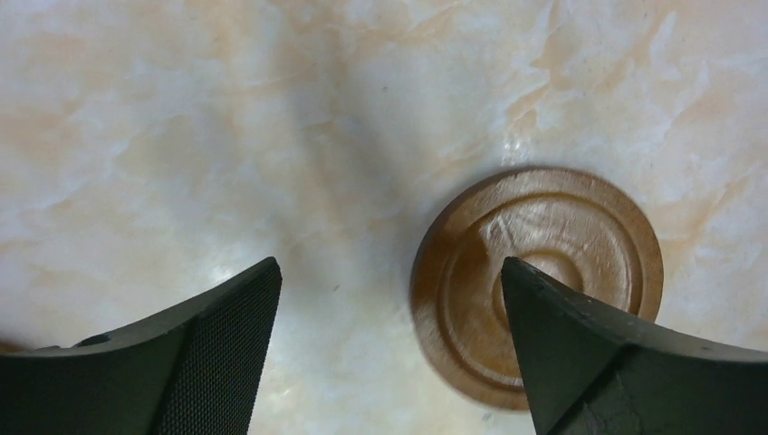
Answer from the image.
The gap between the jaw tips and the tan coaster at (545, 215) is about 7 cm.
